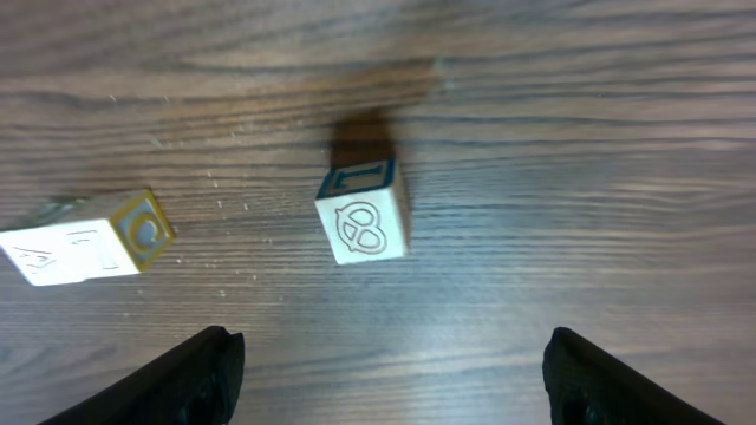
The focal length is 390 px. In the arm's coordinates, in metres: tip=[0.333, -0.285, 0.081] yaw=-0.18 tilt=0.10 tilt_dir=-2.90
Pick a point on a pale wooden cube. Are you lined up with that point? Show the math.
Pale wooden cube: at (360, 202)
Where the gripper would land: (390, 234)
Error right in the image ≈ -0.010 m
Error up in the image ≈ 0.012 m
Image right, in the arm's axes = (cos(yaw), sin(yaw)) = (cos(-0.18), sin(-0.18)) = (0.984, -0.179)
Image up, in the arm's axes = (-sin(yaw), cos(yaw)) = (0.179, 0.984)
Move = error right * image right + error up * image up = -0.010 * (0.984, -0.179) + 0.012 * (0.179, 0.984) = (-0.008, 0.014) m
Goal = tip + move = (0.333, -0.285) + (-0.008, 0.014) = (0.325, -0.271) m
Distance to move = sqrt((-0.008)^2 + 0.014^2) = 0.016 m
Lined up (within 0.02 m)? 0.016 < 0.02, so yes
